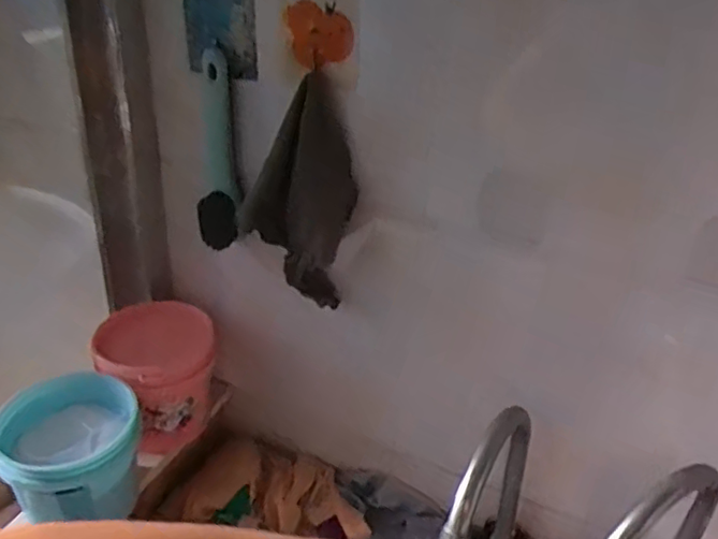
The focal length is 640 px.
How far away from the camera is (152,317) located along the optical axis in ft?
2.37

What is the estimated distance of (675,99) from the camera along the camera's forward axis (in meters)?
0.48

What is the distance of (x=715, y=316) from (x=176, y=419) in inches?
20.61

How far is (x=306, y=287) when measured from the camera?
0.63 m

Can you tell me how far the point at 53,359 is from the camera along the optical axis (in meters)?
1.15

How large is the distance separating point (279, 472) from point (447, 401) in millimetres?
214

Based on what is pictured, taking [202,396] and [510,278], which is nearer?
[510,278]

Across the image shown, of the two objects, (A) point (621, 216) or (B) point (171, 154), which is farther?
(B) point (171, 154)

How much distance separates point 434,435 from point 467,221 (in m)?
0.30

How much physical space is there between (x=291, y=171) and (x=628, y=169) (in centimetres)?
28.6

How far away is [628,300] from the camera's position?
55.2 cm

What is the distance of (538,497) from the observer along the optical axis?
63.1 cm

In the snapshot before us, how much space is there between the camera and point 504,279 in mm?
573

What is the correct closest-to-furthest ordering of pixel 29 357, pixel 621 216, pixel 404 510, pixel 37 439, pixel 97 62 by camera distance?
1. pixel 621 216
2. pixel 37 439
3. pixel 97 62
4. pixel 404 510
5. pixel 29 357

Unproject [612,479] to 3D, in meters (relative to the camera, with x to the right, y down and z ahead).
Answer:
(0.241, 0.200, 0.608)

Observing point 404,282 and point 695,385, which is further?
point 404,282

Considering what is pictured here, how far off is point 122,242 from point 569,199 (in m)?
0.48

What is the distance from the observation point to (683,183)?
1.663ft

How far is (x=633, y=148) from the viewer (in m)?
0.50

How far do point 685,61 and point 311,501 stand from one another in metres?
0.57

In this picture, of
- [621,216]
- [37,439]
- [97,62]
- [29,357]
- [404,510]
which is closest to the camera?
[621,216]

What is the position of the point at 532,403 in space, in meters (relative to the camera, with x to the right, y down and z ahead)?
(0.165, 0.127, 0.607)

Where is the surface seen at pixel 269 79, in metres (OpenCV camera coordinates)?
(-0.082, -0.174, 0.586)
